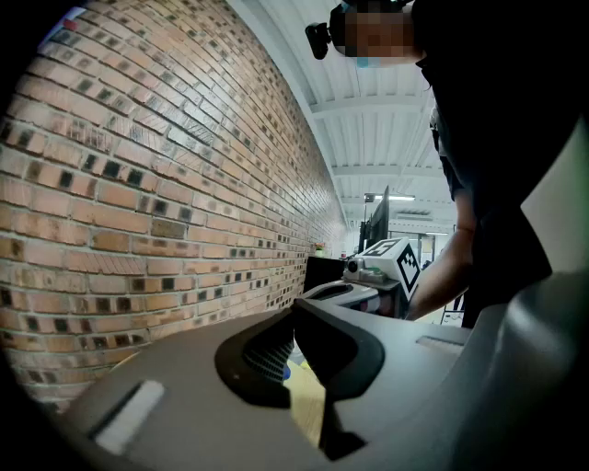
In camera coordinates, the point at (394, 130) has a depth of 67.5 inches.
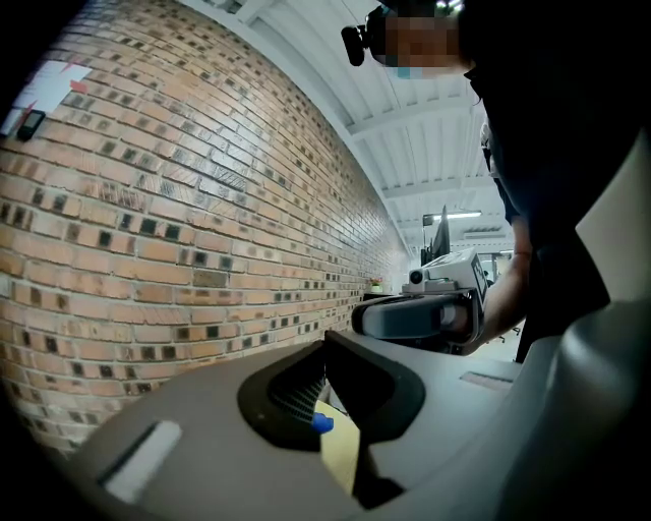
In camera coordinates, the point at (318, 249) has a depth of 37.8 inches.
